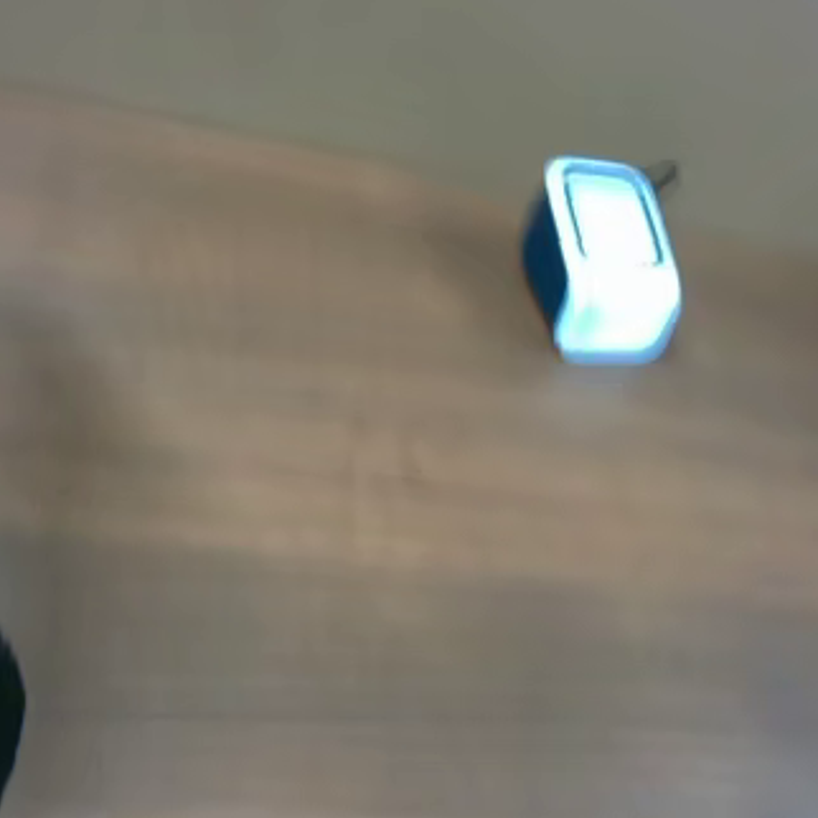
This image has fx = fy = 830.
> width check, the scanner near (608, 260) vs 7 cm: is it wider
yep
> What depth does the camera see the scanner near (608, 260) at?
approximately 56.7 cm
